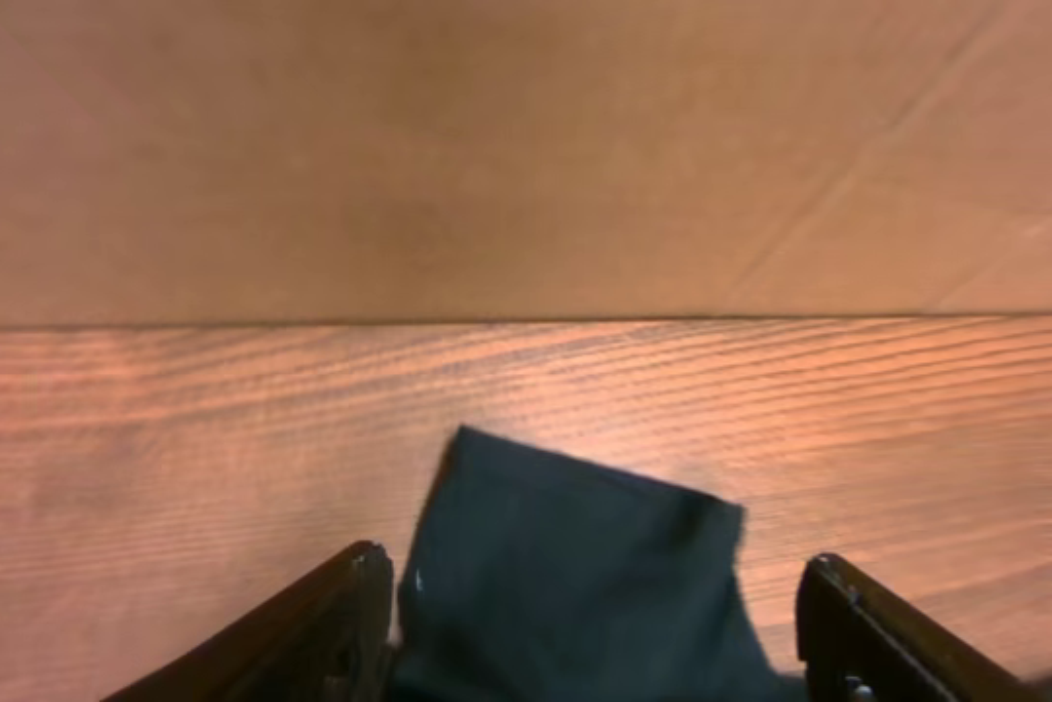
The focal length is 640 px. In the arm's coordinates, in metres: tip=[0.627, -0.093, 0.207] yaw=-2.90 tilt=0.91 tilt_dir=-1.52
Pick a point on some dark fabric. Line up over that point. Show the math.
Dark fabric: pixel (569, 601)
Going straight down, the gripper lands at: (482, 619)
Offset right in the image ~ 0.038 m
Offset up in the image ~ 0.008 m
Image right, in the arm's axes = (cos(yaw), sin(yaw)) = (cos(-2.90), sin(-2.90)) = (-0.971, -0.239)
Image up, in the arm's axes = (-sin(yaw), cos(yaw)) = (0.239, -0.971)
Move = offset right * image right + offset up * image up = 0.038 * (-0.971, -0.239) + 0.008 * (0.239, -0.971) = (-0.035, -0.017) m
Goal = tip + move = (0.627, -0.093) + (-0.035, -0.017) = (0.592, -0.110) m
Distance to move = sqrt((-0.035)**2 + (-0.017)**2) = 0.039 m
Lined up to begin with (within 0.02 m)? 0.039 >= 0.02, so no
